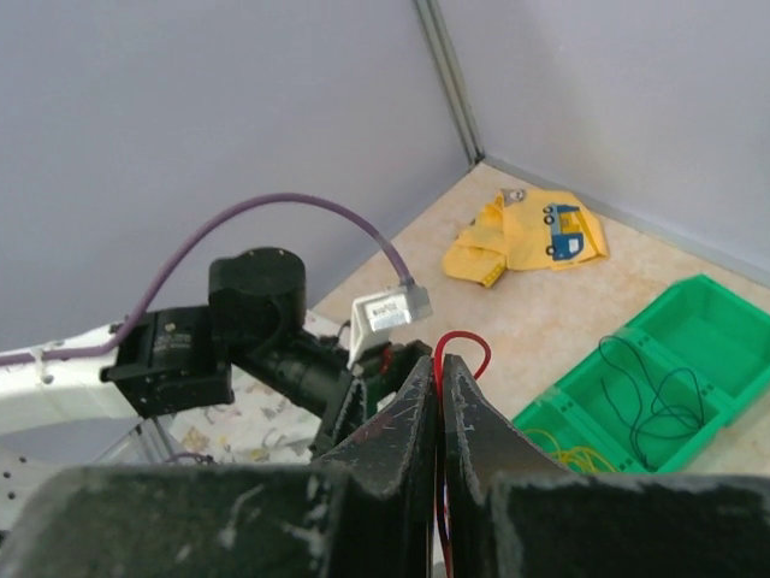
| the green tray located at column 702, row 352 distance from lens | 66.6cm |
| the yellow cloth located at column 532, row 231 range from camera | 84.9cm |
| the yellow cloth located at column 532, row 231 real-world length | 24.2cm |
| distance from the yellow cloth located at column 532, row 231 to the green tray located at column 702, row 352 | 31.8cm |
